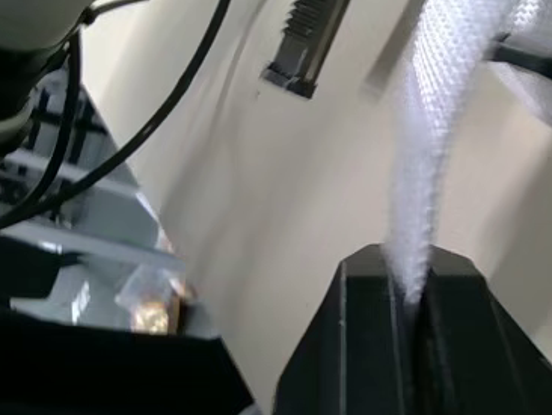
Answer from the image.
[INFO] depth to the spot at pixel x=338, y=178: 7 inches
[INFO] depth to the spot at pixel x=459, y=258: 4 inches
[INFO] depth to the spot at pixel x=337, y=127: 7 inches
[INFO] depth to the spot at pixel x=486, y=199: 5 inches
